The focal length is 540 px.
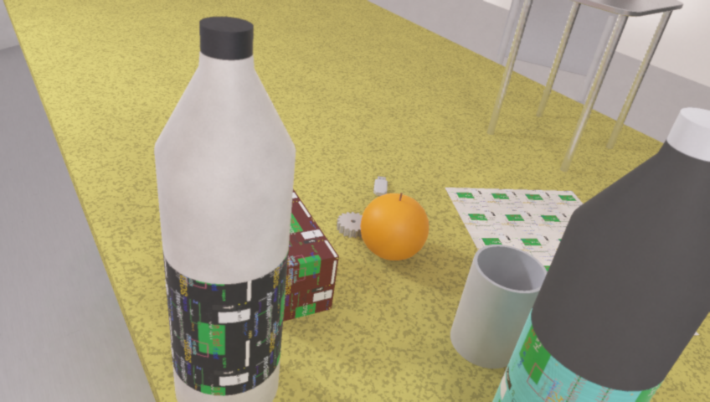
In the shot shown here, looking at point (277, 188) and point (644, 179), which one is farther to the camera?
point (277, 188)

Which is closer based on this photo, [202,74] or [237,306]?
[202,74]

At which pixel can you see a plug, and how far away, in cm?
(380, 186), 76.5 cm

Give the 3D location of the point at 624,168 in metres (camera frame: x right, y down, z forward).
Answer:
(0.469, -0.056, 0.936)

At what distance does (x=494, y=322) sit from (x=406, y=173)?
0.37 meters

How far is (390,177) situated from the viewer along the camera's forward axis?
2.652 ft

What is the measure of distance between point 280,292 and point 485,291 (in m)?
0.19

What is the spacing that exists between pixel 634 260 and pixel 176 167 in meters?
0.26

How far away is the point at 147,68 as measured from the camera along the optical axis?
1.04 metres

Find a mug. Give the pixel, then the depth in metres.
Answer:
[496,306], 0.481 metres

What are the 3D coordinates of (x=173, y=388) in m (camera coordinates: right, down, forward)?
(-0.155, 0.160, 0.459)

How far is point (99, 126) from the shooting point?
82.4 cm

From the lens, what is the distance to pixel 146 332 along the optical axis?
1.656 feet

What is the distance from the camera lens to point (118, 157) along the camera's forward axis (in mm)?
756

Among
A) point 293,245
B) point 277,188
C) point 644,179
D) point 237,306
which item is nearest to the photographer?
point 644,179

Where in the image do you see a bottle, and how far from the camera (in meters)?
[225, 223], 0.325 meters

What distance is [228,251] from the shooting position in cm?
33.7

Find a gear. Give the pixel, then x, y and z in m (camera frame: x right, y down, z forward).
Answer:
(349,224), at (-0.007, 0.030, 0.673)

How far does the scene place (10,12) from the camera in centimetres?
121.5

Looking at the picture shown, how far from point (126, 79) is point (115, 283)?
1.818ft

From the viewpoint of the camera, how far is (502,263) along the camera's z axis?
0.53 meters
